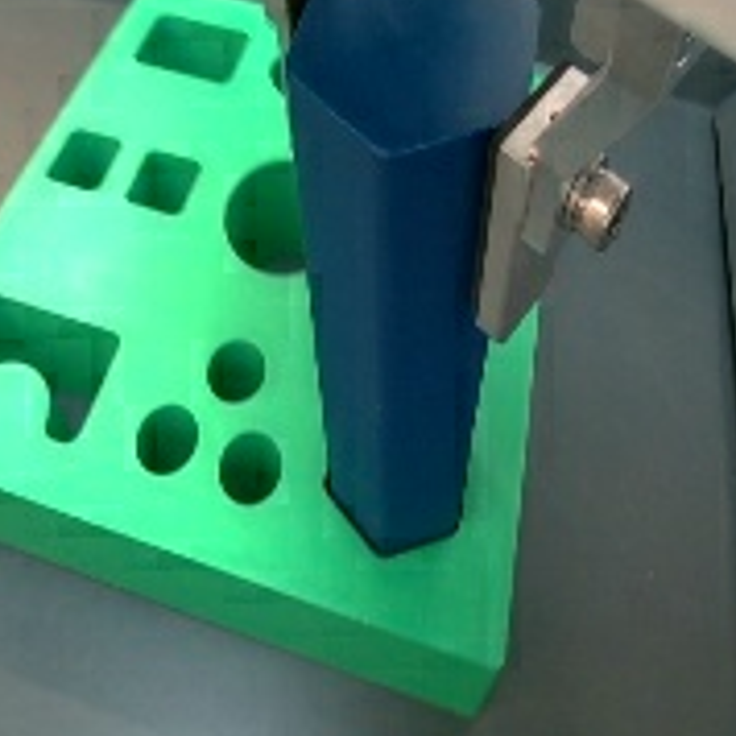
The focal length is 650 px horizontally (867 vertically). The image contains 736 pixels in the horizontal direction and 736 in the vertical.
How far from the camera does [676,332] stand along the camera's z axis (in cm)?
32.5

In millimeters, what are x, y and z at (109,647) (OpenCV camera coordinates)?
(-98, 80, 249)

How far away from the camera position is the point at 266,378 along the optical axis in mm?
245

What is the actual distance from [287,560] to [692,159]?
1.027ft

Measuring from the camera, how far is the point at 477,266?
13.4cm

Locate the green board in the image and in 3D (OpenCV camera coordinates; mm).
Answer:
(43,328), at (-132, -12, 263)

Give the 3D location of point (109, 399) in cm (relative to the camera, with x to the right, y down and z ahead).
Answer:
(-9.5, 0.8, 23.8)

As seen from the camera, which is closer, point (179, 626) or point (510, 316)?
point (510, 316)

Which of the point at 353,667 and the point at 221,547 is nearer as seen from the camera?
the point at 221,547

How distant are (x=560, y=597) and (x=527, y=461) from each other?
4.8 cm

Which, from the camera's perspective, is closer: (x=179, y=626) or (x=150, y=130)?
(x=179, y=626)

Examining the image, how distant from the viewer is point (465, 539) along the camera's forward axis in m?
0.221

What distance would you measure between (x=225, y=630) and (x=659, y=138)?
32.7 cm

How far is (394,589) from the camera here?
0.212 meters

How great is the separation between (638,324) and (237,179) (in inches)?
8.11

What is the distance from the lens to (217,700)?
242 mm

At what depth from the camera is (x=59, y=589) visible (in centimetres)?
25.7

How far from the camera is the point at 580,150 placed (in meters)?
0.106
